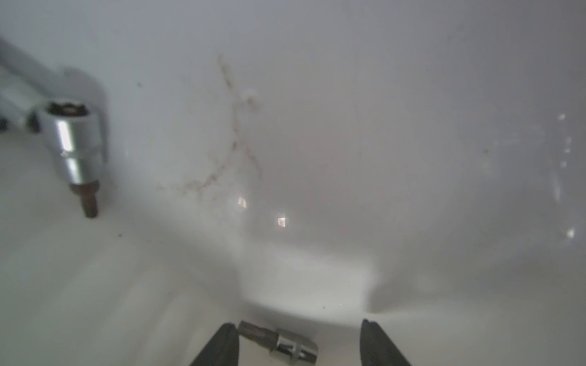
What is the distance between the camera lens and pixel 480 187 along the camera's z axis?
7.2 centimetres

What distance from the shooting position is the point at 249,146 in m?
0.072

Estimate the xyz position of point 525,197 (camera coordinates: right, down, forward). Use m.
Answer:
(0.072, 0.004, 0.072)

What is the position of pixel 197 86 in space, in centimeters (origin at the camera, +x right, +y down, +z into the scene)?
(-2.5, -2.4, 6.5)

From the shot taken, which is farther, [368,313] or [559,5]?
[368,313]

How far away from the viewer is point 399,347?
11.2 cm

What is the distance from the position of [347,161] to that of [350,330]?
0.081 metres

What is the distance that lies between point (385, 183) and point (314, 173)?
0.074 feet

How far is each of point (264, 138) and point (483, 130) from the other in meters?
0.060

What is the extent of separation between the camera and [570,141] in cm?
6.5

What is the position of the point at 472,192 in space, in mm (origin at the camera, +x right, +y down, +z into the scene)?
(56, 3, 73)

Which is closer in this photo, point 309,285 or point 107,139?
point 107,139

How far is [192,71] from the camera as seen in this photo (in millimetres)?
63

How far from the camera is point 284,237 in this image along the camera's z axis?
92 millimetres

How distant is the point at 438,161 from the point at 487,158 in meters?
0.013

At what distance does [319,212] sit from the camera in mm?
84

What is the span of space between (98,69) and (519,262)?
14.5 cm

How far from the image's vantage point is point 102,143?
0.075 meters

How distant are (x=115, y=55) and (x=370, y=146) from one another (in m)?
0.070

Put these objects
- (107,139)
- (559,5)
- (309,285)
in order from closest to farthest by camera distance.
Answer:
(559,5) < (107,139) < (309,285)

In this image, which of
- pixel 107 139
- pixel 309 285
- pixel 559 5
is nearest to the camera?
pixel 559 5

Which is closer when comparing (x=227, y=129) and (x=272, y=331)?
(x=227, y=129)

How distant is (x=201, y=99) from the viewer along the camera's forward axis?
66 millimetres
